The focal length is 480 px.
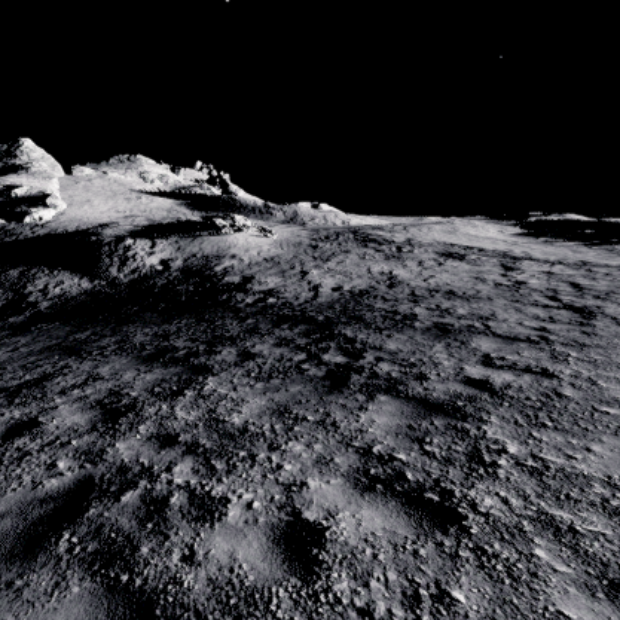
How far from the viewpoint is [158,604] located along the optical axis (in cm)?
258

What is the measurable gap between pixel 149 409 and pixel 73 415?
969mm

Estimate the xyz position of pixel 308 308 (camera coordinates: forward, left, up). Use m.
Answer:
(14.30, 0.10, 0.01)

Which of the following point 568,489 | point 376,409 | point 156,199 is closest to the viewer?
point 568,489

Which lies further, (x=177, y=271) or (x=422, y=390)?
(x=177, y=271)

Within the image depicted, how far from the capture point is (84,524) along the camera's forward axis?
338 centimetres

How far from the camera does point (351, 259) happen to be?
90.8 ft

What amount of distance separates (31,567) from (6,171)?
77390mm

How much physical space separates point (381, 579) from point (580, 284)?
649 inches

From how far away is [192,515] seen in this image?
11.4ft

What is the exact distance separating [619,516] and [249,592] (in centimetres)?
266

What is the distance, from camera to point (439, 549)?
307cm

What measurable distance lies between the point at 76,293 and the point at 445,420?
2245cm

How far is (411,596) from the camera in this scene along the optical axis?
2.65 metres

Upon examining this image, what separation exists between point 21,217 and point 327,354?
161ft

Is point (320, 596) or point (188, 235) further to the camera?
point (188, 235)

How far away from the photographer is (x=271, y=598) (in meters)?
2.63

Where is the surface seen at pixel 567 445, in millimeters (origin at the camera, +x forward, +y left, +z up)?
(4631, -2423, -1298)

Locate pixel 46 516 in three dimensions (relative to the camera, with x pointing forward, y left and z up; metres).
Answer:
(3.50, 2.06, -1.61)

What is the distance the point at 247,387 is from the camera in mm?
6797

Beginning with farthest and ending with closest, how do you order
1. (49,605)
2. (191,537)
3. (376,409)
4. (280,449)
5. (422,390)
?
(422,390)
(376,409)
(280,449)
(191,537)
(49,605)

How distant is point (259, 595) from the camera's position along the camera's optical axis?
8.70 feet

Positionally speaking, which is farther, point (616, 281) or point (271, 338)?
point (616, 281)
